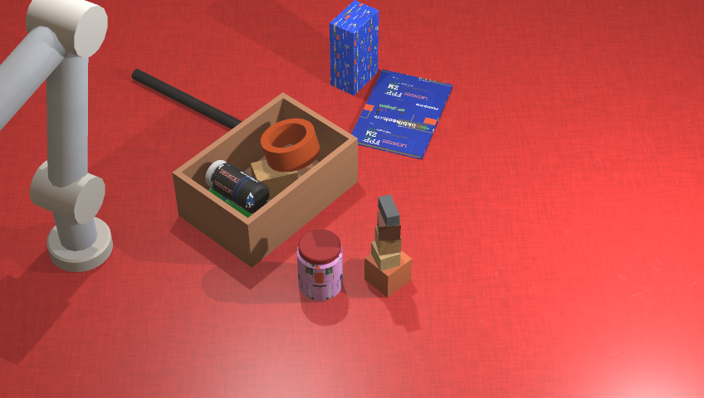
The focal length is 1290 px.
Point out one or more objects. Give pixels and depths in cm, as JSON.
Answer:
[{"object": "jar", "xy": [320, 264], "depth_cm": 227.9}, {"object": "block", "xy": [388, 276], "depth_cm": 231.4}]

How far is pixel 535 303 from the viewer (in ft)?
7.71

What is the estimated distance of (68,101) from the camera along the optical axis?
85.89 inches

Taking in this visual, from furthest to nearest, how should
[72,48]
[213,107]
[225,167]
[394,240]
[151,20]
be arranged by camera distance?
[151,20] > [213,107] > [225,167] > [394,240] > [72,48]

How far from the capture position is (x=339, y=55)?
2678mm

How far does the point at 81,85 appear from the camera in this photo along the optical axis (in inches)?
85.87

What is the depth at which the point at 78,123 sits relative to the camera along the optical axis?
2.21 meters

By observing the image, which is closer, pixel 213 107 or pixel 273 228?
pixel 273 228

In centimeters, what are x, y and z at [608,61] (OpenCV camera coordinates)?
(56.0, -30.0, 281.0)

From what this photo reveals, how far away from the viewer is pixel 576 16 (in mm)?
2916

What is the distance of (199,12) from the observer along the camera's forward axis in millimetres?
2931

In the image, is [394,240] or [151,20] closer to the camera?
[394,240]

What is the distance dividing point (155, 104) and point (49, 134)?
0.50m

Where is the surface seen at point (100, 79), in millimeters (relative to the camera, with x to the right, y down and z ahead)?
(-542, -259, 2774)

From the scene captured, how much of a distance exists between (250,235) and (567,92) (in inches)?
31.98

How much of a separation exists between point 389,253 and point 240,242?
28.5 cm

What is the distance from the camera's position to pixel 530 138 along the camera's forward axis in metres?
2.65

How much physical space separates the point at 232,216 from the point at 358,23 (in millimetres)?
538
